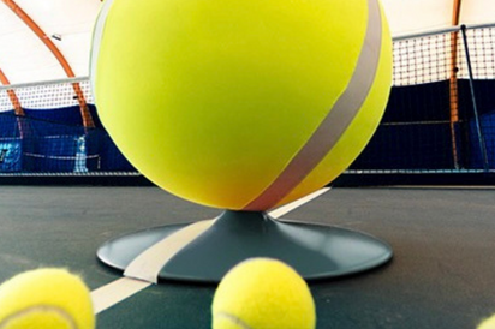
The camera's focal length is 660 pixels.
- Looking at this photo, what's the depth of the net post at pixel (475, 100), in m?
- ~4.97 metres
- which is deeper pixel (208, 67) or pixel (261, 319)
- pixel (208, 67)
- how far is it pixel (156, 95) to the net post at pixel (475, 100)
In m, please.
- ~3.89 metres
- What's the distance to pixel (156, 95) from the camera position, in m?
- ~1.64 metres
